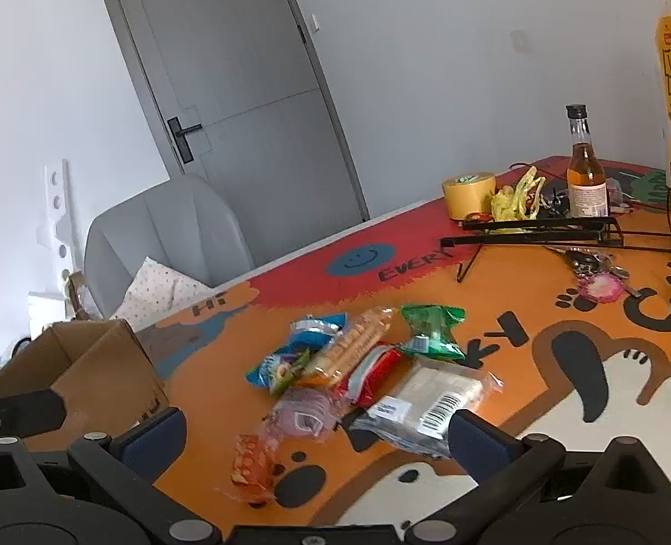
Question: Which is further into the scene, the spot at 446,293 or the white barcoded packet at 430,398?
Answer: the spot at 446,293

Question: Taking depth into account, what's the distance between the orange packet at 253,465 and the white barcoded packet at 430,398? Roughly is fine.
Answer: 12 centimeters

Question: Find the depth of the orange packet at 253,465. Roughly is fine.
Answer: 25 centimeters

